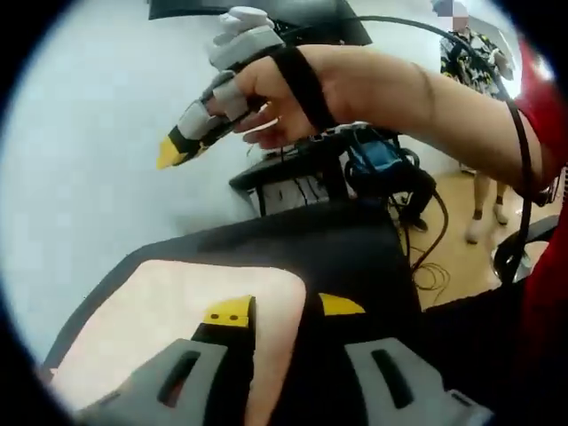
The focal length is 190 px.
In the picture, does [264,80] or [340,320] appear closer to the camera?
[340,320]

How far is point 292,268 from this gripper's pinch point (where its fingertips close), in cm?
4.6

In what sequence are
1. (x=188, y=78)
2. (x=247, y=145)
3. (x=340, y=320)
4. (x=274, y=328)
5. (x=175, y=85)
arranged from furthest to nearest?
1. (x=247, y=145)
2. (x=188, y=78)
3. (x=175, y=85)
4. (x=274, y=328)
5. (x=340, y=320)

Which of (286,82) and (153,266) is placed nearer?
(286,82)

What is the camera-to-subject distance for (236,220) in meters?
1.103

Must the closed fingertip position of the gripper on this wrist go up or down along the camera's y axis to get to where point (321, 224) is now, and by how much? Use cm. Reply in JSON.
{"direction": "up", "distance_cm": 3.8}

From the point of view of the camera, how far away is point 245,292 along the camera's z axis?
151 millimetres

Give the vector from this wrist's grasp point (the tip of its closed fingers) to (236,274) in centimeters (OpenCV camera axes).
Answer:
(-5.1, 1.2, 5.7)

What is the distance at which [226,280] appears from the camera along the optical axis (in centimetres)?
17.5

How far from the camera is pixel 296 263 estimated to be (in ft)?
0.575

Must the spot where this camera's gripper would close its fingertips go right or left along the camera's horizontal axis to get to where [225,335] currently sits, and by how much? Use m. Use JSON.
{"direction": "left", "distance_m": 0.026}

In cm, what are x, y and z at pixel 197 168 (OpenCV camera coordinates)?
(-46.7, -23.2, 86.5)

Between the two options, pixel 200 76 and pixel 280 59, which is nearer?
pixel 280 59

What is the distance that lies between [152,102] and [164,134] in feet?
0.616

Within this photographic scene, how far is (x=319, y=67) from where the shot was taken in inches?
4.34

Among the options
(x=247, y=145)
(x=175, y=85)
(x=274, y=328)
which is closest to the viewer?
(x=274, y=328)

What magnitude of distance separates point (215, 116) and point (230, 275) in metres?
0.157

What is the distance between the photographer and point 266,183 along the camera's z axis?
3.541 ft

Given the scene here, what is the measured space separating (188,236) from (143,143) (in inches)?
21.40

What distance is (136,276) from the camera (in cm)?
23.0

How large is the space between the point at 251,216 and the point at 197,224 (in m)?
0.483

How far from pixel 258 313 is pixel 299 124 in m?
0.162

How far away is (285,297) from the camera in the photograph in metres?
0.132

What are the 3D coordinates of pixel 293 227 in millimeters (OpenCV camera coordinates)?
(6, 18, 241)

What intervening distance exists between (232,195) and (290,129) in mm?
1009

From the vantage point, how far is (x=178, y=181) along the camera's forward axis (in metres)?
0.741

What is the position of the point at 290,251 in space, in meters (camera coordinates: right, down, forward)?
(0.002, 0.040, 0.195)
